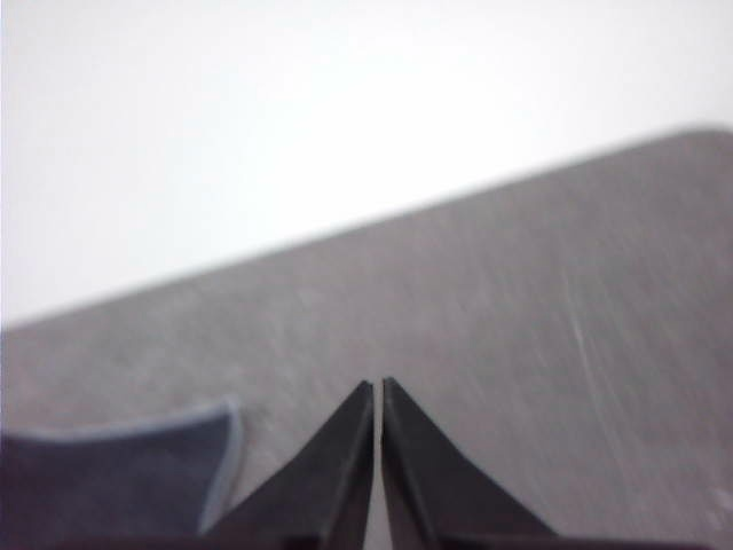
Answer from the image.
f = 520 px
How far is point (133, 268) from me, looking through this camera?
774 mm
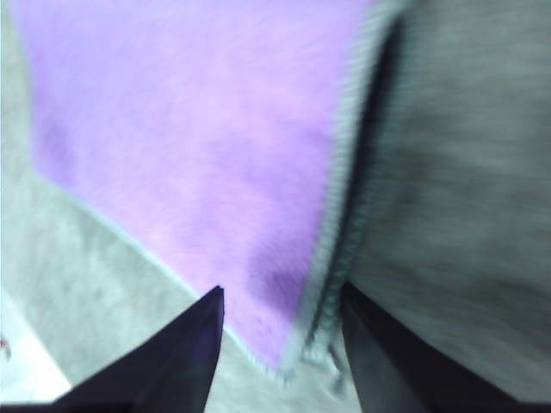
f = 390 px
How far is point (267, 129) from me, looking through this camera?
124 mm
